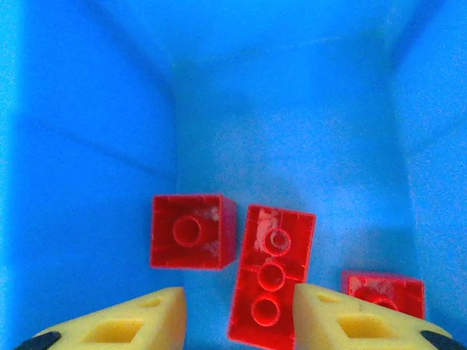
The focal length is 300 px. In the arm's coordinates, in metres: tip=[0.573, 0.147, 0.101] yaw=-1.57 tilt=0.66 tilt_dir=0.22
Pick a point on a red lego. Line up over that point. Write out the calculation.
Red lego: at (400, 293)
Spot straight below the gripper: (257, 282)
Error right in the picture ≈ 0.063 m
Error up in the picture ≈ -0.005 m
Picture right, in the arm's axes = (cos(yaw), sin(yaw)) = (cos(-1.57), sin(-1.57)) = (0.001, -1.000)
Picture up, in the arm's axes = (-sin(yaw), cos(yaw)) = (1.000, 0.001)
Move = error right · picture right + error up · picture up = 0.063 · (0.001, -1.000) + (-0.005) · (1.000, 0.001) = (-0.005, -0.063) m
Goal = tip + move = (0.573, 0.147) + (-0.005, -0.063) = (0.568, 0.084) m
Length of the move = √((-0.005)² + (-0.063)²) = 0.063 m
Lined up to begin with (within 0.02 m)? 0.063 ≥ 0.02, so no
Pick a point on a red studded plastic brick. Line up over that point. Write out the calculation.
Red studded plastic brick: at (277, 235)
Spot straight below the gripper: (257, 282)
Error right in the picture ≈ 0.011 m
Error up in the picture ≈ 0.022 m
Picture right, in the arm's axes = (cos(yaw), sin(yaw)) = (cos(-1.57), sin(-1.57)) = (0.001, -1.000)
Picture up, in the arm's axes = (-sin(yaw), cos(yaw)) = (1.000, 0.001)
Move = error right · picture right + error up · picture up = 0.011 · (0.001, -1.000) + 0.022 · (1.000, 0.001) = (0.022, -0.011) m
Goal = tip + move = (0.573, 0.147) + (0.022, -0.011) = (0.595, 0.136) m
Length of the move = √(0.022² + (-0.011)²) = 0.025 m
Lined up to begin with (within 0.02 m)? 0.025 ≥ 0.02, so no
